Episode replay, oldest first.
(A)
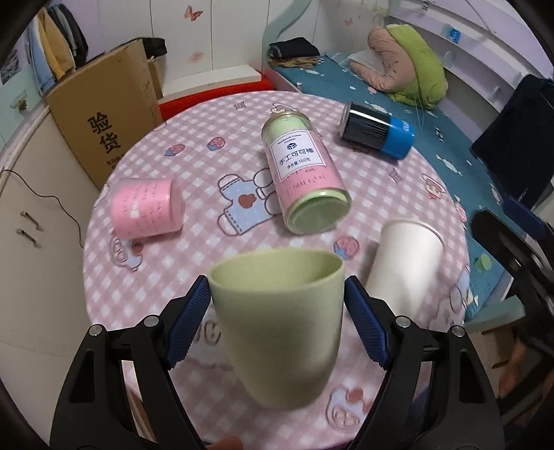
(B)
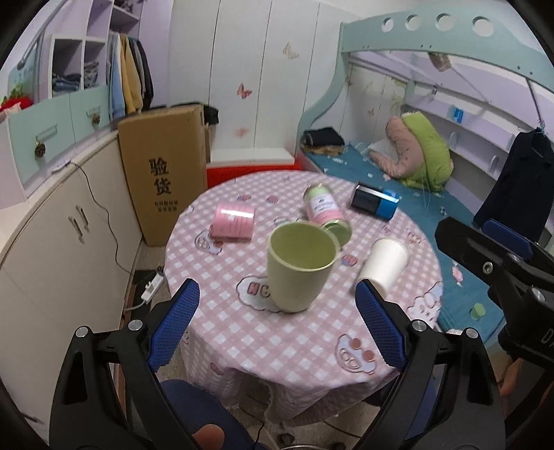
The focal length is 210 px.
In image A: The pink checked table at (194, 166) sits 0.270 m from the camera.
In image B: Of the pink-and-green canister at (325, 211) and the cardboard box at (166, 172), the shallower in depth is the pink-and-green canister.
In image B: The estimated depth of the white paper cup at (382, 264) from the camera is 0.281 m.
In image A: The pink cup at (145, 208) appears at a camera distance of 0.173 m.
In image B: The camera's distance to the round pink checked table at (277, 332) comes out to 0.248 m.
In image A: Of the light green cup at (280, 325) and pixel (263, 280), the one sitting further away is pixel (263, 280).
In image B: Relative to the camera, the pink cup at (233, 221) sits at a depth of 0.350 m.
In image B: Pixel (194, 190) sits 1.122 m from the camera.
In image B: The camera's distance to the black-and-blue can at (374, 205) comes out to 0.461 m.
